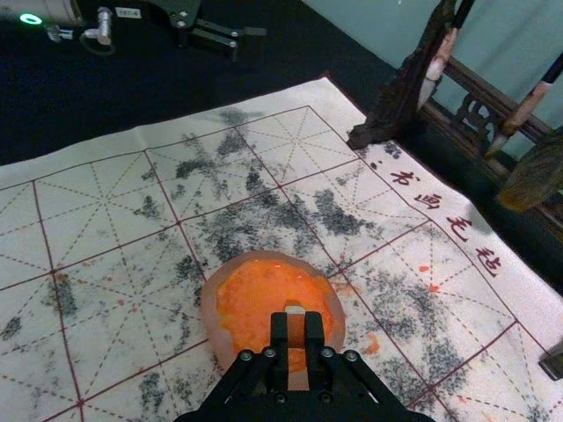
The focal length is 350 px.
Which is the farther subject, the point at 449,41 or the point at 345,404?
the point at 449,41

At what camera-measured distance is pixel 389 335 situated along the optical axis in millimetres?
248

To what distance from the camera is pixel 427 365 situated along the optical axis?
9.22 inches

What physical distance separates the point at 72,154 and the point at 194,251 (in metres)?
0.166

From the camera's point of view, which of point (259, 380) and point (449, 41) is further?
point (449, 41)

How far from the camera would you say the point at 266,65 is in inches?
18.11

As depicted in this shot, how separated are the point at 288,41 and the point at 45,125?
1.107ft

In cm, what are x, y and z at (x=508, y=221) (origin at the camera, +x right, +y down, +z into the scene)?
(21.3, 1.0, 31.9)

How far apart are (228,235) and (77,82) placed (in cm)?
28.3

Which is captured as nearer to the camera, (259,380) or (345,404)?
(345,404)

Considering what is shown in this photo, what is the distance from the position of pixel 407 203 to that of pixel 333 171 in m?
0.077

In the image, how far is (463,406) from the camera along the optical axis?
0.218 m

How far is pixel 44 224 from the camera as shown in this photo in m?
0.280

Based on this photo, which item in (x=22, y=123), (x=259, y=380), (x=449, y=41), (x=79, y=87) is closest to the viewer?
(x=259, y=380)

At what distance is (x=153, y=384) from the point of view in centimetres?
21.7

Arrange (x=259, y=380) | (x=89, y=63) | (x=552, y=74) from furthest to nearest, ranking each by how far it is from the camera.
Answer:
(x=89, y=63) > (x=552, y=74) > (x=259, y=380)

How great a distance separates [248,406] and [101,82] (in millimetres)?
425

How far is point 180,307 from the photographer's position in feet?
0.817

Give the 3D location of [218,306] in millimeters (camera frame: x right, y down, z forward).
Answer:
(-41, 65, 235)

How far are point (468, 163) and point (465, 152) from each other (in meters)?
0.079

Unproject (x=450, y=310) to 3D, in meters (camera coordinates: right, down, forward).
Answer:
(0.127, 0.074, 0.255)

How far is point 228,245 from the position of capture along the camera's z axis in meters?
0.283

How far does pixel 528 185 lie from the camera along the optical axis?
0.766ft
